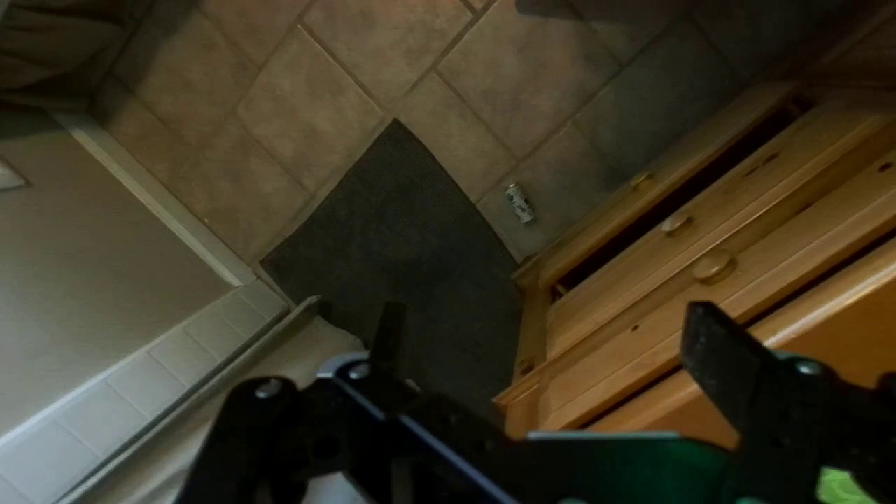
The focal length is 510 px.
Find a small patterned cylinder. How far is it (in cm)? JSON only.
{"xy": [519, 204], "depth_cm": 135.3}
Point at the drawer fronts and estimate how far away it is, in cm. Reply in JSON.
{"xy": [770, 240], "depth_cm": 57.1}
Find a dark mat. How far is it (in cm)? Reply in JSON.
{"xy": [420, 238], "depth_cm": 145.5}
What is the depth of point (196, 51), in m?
1.425
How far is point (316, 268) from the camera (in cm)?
155.9
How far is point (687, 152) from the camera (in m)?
0.998
